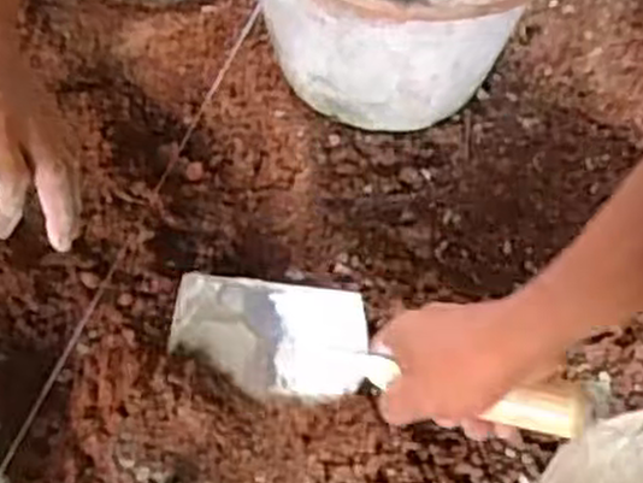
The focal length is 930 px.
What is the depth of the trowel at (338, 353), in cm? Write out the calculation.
Edges: (169, 334), (585, 391)
Real span ≈ 28.6 cm
Span in pixels = √((585 − 169)² + (391 − 334)²) = 420 px
Depth = focal length × real span / span in pixels = 930 × 28.6 / 420 = 63.3 cm
